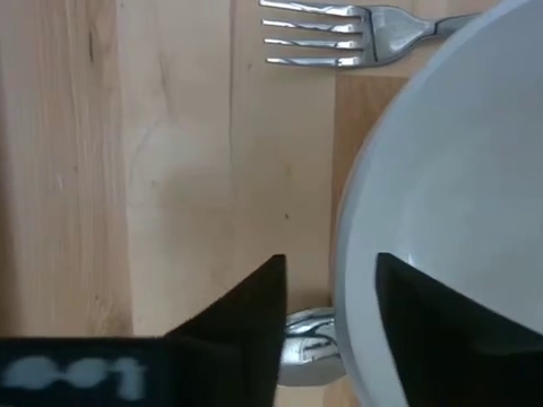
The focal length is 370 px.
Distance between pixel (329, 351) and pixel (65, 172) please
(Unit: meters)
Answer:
0.136m
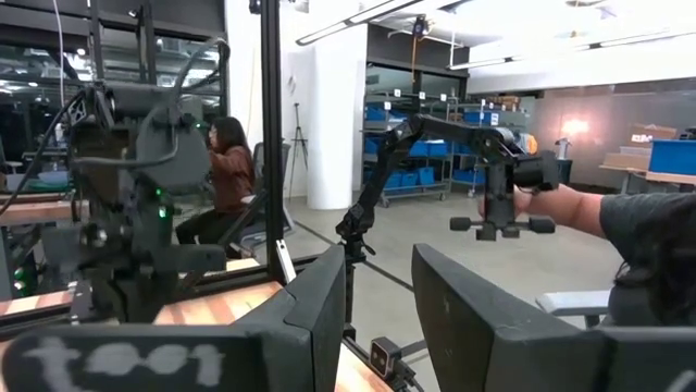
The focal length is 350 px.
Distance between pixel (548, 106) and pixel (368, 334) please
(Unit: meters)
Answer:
4.911m
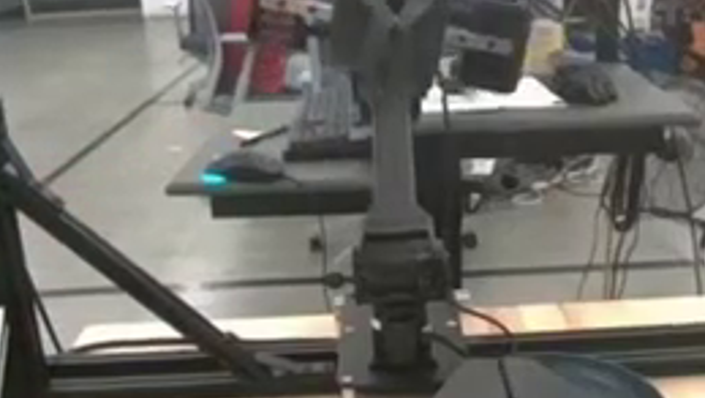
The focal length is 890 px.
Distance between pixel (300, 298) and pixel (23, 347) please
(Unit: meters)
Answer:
2.053m
